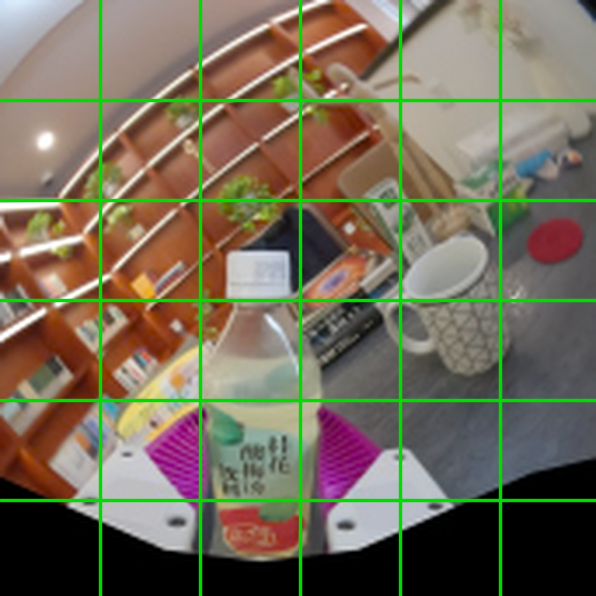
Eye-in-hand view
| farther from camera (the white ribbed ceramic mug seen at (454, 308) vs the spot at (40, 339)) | spot at (40, 339) |
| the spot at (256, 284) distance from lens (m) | 0.1 |
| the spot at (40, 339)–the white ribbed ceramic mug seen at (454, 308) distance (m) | 2.1 |
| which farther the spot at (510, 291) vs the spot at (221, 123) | spot at (221, 123) |
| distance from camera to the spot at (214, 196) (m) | 2.3 |
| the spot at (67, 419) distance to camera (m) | 1.2 |
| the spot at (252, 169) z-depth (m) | 2.2 |
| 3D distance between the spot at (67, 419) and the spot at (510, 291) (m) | 1.9 |
